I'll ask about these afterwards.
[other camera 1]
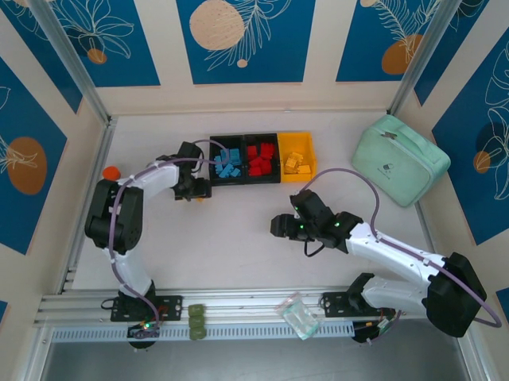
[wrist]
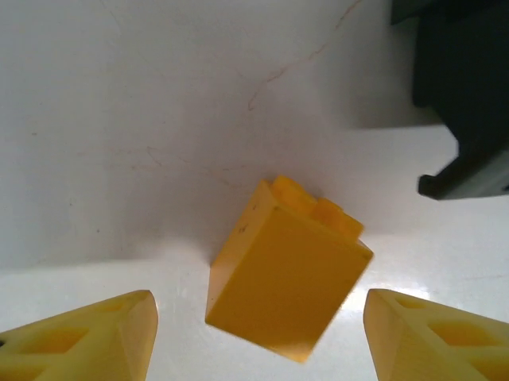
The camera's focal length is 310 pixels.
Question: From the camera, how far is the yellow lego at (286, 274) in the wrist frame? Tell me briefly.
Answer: Maybe 81 mm.

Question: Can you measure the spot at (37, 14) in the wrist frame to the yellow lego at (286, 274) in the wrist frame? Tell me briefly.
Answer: About 103 mm apart.

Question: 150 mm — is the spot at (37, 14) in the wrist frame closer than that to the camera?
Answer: Yes

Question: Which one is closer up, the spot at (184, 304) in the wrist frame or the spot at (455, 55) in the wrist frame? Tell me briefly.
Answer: The spot at (455, 55) in the wrist frame, I think.

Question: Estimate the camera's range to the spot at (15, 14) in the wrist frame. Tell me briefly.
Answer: About 90 mm from the camera.

